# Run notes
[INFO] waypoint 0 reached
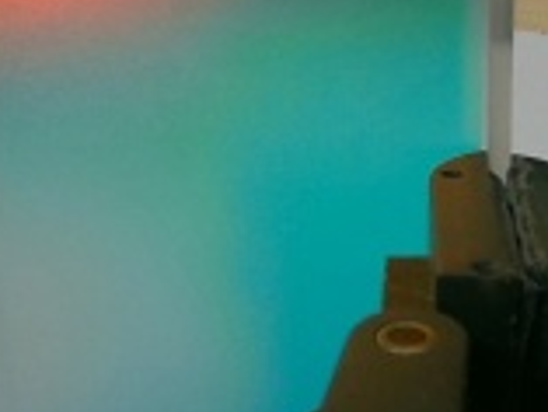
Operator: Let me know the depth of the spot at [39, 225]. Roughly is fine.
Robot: around 144mm
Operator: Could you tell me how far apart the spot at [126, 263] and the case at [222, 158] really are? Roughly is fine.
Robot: around 26mm
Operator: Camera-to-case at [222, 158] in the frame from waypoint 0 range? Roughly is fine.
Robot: around 135mm
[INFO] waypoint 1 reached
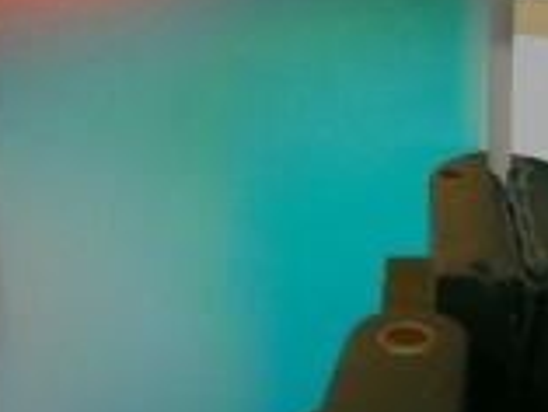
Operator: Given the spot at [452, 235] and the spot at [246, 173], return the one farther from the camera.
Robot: the spot at [246, 173]
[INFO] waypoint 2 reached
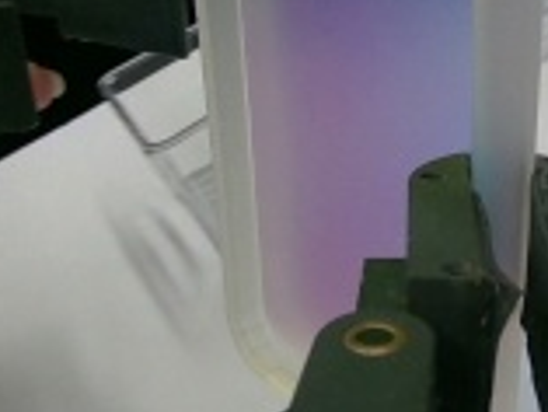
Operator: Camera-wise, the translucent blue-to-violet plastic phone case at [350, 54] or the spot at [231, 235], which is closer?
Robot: the translucent blue-to-violet plastic phone case at [350, 54]
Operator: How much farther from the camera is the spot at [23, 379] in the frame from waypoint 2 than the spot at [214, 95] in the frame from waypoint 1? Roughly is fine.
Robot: 239mm
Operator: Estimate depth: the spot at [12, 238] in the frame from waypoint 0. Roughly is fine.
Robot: around 145mm
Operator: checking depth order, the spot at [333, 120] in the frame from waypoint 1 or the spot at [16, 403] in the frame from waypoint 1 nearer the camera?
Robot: the spot at [333, 120] in the frame from waypoint 1
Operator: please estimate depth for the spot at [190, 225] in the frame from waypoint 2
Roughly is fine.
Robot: around 402mm
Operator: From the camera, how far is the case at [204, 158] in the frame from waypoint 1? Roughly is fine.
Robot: around 132mm
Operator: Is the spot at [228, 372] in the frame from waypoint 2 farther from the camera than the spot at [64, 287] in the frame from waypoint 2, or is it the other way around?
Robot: the spot at [64, 287] in the frame from waypoint 2
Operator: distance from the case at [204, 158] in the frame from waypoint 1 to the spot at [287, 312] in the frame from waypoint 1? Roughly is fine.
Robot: around 32mm
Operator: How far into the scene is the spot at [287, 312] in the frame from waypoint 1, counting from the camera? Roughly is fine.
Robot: around 140mm
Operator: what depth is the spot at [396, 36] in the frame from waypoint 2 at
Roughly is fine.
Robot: around 164mm
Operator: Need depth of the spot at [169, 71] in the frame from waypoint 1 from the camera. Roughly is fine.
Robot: around 127mm
